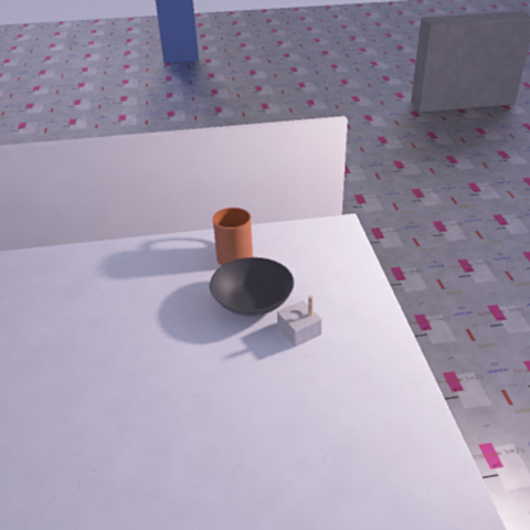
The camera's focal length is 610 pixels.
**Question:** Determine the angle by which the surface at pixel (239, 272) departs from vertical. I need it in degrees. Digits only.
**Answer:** 37

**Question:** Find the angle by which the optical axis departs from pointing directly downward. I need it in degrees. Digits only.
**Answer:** 52

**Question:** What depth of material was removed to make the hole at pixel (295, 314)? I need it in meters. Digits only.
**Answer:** 0.004

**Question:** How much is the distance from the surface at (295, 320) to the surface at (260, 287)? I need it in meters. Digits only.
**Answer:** 0.154

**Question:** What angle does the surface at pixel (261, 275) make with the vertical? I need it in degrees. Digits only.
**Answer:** 44

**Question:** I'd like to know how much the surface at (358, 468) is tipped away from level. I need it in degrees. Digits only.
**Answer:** 0

